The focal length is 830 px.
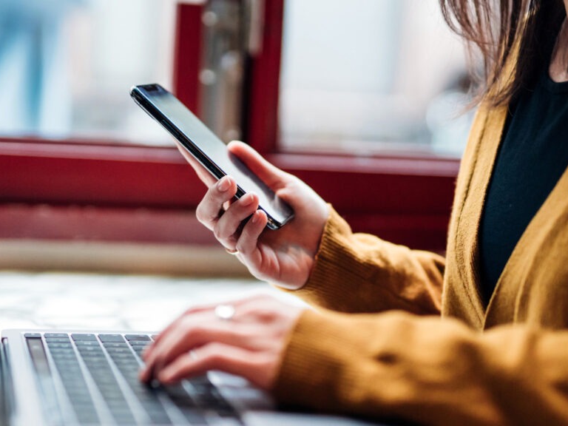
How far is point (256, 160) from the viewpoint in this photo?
0.84 metres

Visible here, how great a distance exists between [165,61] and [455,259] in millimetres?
748

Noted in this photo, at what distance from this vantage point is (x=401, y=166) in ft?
4.67

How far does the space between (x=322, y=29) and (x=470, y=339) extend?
3.63 feet

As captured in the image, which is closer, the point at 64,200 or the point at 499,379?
the point at 499,379

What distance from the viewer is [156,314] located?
3.31 ft

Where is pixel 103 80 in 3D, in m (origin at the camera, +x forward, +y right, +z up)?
(1.39, -0.30, 0.22)

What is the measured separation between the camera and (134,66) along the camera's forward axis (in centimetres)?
139

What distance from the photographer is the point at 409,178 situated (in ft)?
4.61

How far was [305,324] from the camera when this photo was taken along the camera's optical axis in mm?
487

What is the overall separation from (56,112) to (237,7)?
0.34 metres

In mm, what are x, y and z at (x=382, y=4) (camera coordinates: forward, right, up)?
(1568, 187, 395)

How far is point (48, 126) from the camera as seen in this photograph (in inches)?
53.1

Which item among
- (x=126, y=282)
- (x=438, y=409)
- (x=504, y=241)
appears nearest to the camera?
(x=438, y=409)

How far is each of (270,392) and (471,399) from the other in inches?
4.5

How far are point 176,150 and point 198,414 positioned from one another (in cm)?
88

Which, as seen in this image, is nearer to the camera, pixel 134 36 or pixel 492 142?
pixel 492 142

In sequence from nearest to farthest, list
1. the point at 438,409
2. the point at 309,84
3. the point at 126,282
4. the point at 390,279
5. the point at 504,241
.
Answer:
the point at 438,409, the point at 504,241, the point at 390,279, the point at 126,282, the point at 309,84

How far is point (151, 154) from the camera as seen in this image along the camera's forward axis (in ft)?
4.28

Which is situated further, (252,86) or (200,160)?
(252,86)

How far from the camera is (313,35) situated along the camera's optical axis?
1.47 metres

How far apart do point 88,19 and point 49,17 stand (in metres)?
0.06

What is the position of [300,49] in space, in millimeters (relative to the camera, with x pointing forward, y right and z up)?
(1450, 29, 285)
